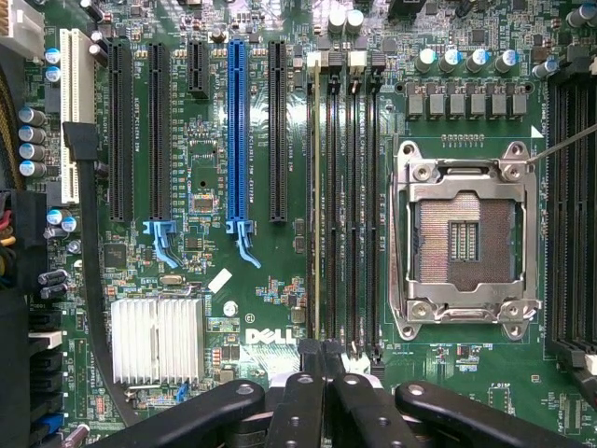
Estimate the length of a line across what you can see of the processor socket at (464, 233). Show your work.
Real size: about 8.3 cm
Opposite edges: (464, 160), (464, 322)
Apparent size = 322 - 160 = 162 px
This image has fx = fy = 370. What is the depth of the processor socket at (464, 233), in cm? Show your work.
Distance = focal length * real size / apparent size = 370 * 8.3 / 162 = 19.0 cm
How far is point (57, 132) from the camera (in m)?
0.193
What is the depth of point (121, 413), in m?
0.185
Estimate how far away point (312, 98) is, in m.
0.187
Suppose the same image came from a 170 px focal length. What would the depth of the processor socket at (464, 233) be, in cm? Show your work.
Distance = focal length * real size / apparent size = 170 * 8.3 / 162 = 8.7 cm
